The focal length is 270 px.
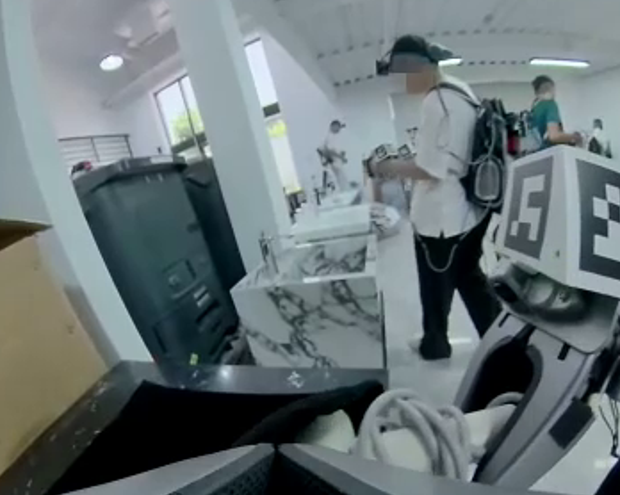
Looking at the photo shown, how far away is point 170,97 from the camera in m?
5.51

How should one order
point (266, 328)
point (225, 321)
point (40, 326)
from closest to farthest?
point (40, 326) → point (266, 328) → point (225, 321)

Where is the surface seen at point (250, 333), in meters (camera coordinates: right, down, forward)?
(-0.202, 0.293, 0.870)

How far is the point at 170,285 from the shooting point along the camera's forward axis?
96.3 centimetres

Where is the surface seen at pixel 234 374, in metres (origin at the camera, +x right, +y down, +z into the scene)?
(-0.103, 0.174, 0.332)

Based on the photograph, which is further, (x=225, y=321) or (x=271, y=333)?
(x=225, y=321)

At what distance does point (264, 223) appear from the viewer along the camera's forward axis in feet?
4.32

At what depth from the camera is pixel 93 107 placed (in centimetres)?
476.2

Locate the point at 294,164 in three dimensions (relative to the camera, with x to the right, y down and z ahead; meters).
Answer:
(-0.285, -1.690, 5.570)

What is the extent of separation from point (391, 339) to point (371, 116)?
5111mm

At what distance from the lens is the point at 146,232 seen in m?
0.92

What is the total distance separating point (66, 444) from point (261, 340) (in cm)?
67.6

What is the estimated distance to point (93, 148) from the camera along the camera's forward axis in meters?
4.96

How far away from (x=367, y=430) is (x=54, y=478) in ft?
1.28

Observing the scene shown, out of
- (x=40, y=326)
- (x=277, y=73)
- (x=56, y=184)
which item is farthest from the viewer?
(x=277, y=73)

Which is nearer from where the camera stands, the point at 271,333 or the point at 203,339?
the point at 271,333

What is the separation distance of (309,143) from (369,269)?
5.18 m

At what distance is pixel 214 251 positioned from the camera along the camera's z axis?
4.510 feet

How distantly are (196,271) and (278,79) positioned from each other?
5354 mm

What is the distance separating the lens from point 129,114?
554.5cm

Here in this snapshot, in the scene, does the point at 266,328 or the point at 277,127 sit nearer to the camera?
the point at 266,328

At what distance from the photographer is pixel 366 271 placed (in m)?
0.76

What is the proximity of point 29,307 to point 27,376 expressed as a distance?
11.0cm
